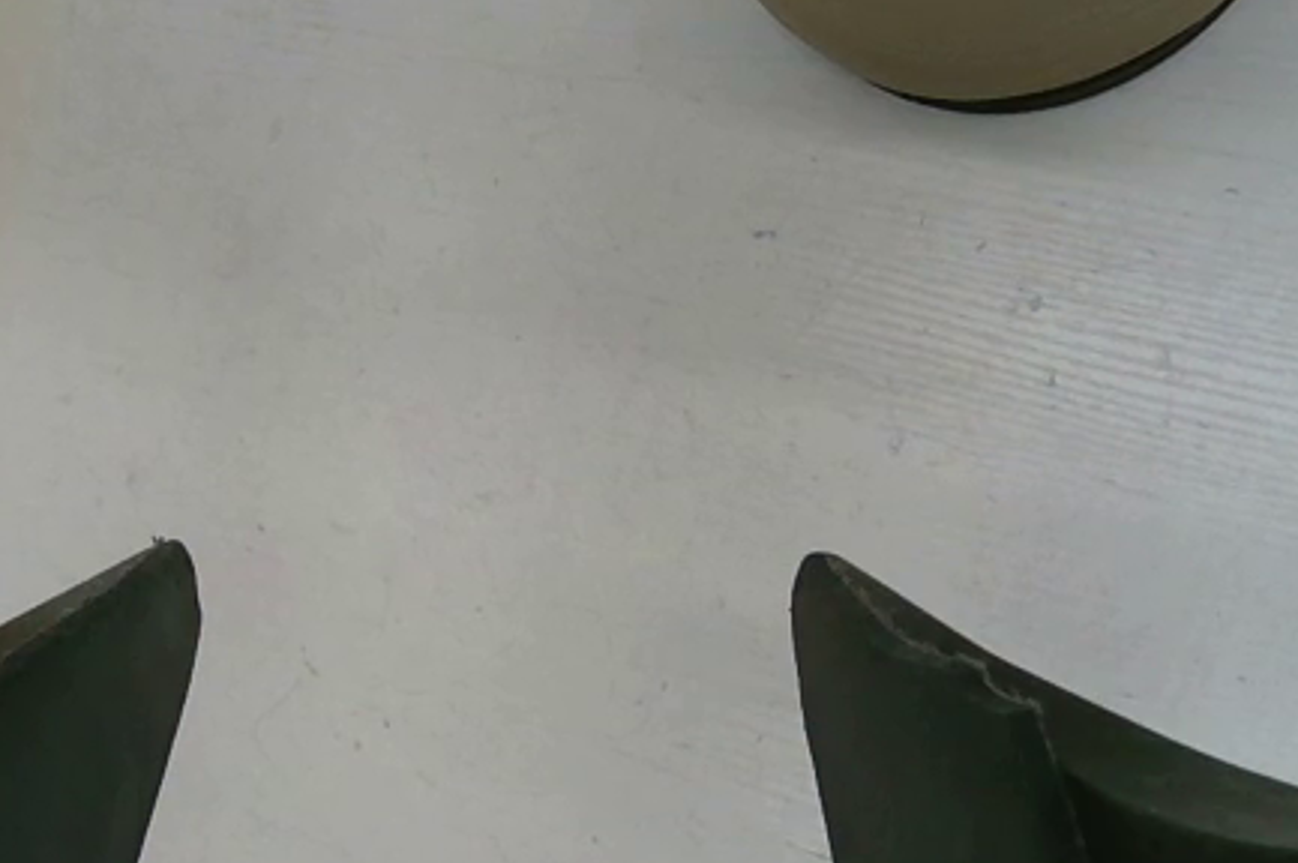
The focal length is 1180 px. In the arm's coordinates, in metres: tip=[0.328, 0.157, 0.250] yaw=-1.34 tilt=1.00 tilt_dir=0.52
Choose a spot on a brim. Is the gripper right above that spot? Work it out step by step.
Brim: pixel (954, 16)
Where the gripper would land: (836, 538)
Gap right in the picture ≈ 0.042 m
Gap up in the picture ≈ 0.134 m
Picture right, in the arm's axes = (cos(yaw), sin(yaw)) = (cos(-1.34), sin(-1.34)) = (0.229, -0.973)
Picture up, in the arm's axes = (-sin(yaw), cos(yaw)) = (0.973, 0.229)
Move = gap right × picture right + gap up × picture up = 0.042 × (0.229, -0.973) + 0.134 × (0.973, 0.229) = (0.140, -0.010) m
Goal = tip + move = (0.328, 0.157) + (0.140, -0.010) = (0.468, 0.147) m
Distance to move = √(0.140² + (-0.010)²) = 0.140 m
Lined up (within 0.02 m)? 0.140 ≥ 0.02, so no
